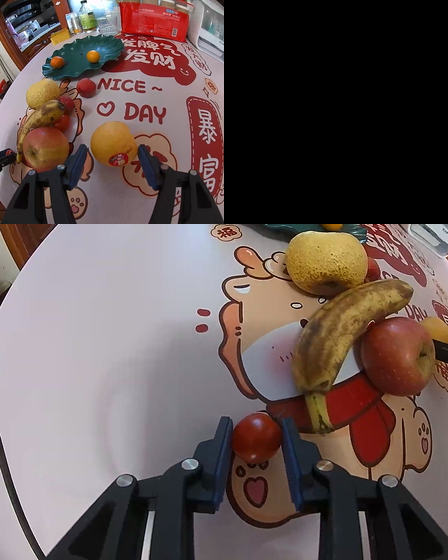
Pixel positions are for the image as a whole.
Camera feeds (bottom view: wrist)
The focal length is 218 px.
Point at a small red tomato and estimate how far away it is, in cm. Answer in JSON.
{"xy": [256, 438], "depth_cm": 10.4}
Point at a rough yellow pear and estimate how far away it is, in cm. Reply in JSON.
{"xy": [326, 262], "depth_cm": 14.3}
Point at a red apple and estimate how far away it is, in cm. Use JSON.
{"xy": [396, 356], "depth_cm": 12.7}
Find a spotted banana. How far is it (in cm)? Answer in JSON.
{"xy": [340, 338], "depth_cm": 13.5}
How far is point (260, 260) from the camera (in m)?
0.198
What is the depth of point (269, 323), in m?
0.168
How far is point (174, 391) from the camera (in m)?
0.132
